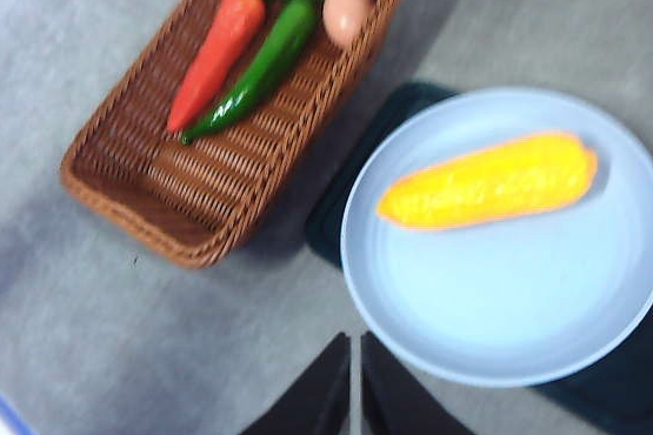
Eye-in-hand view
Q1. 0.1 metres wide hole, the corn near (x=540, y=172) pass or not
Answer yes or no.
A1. Yes

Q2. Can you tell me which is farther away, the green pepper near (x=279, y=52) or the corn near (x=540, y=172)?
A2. green pepper

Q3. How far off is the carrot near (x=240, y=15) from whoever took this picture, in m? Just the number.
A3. 0.458

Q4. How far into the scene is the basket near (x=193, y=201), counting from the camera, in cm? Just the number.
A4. 44.2

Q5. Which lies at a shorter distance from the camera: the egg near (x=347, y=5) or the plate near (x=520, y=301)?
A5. plate

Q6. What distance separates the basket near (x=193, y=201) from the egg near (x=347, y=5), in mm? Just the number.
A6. 202

